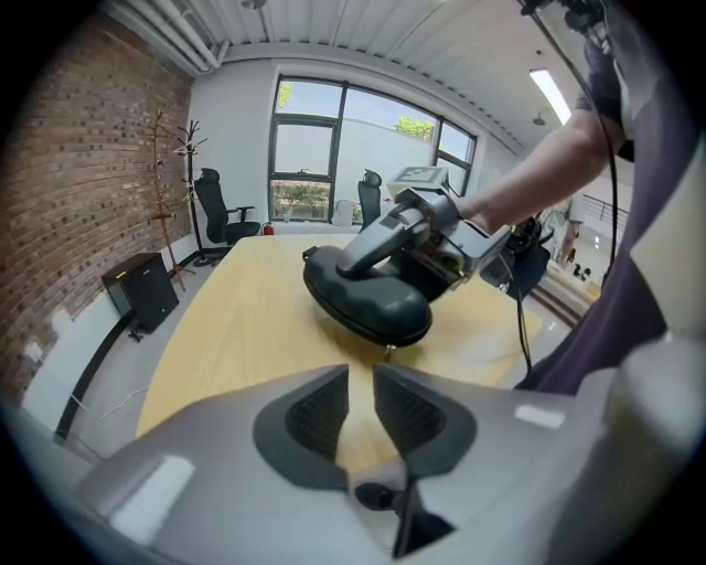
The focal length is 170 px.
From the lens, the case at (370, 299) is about 0.14 m away.
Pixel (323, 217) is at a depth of 2.40 m.
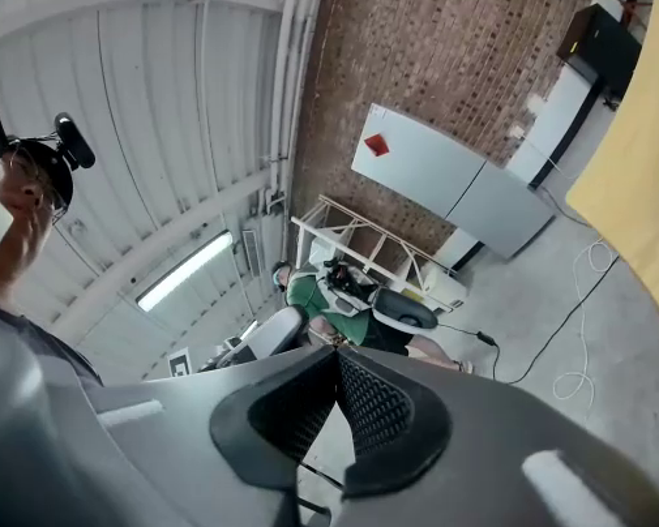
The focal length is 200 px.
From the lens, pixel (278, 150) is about 1.96 m away.
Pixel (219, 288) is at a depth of 3.02 m.
